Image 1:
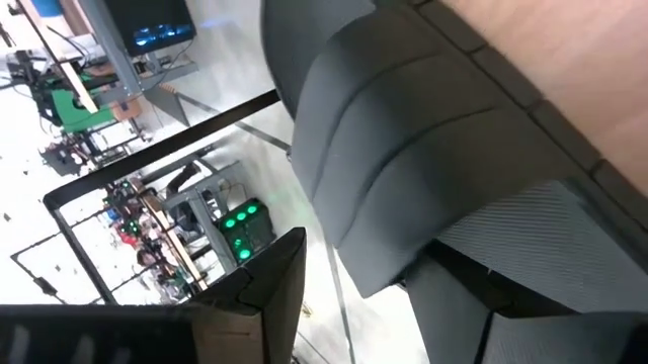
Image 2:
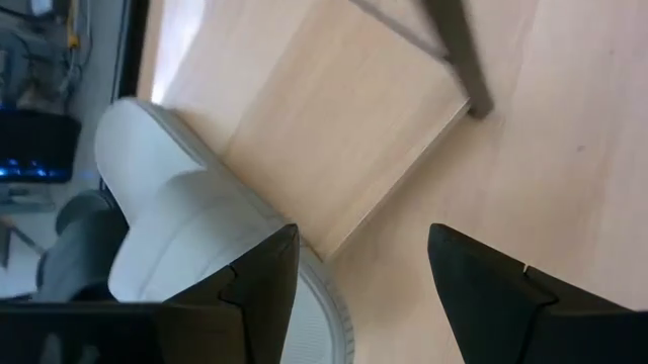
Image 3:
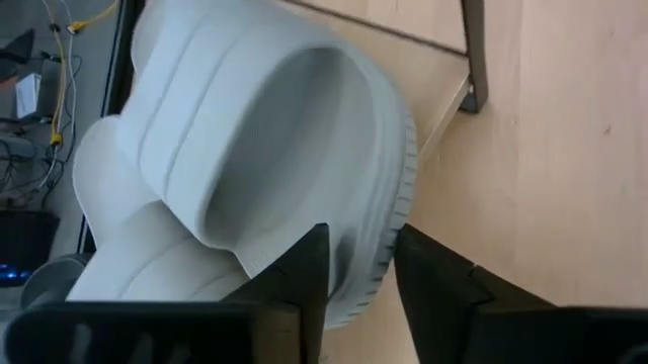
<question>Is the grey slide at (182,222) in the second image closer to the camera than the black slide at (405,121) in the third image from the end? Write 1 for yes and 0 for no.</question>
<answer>0</answer>
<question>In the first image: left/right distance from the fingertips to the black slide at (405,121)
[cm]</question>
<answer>right: 1.2</answer>
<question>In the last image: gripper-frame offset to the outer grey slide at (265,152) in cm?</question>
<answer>left: 3.6, then up: 2.2, then forward: 3.7</answer>
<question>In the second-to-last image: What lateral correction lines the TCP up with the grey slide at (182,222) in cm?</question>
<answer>left: 8.5</answer>
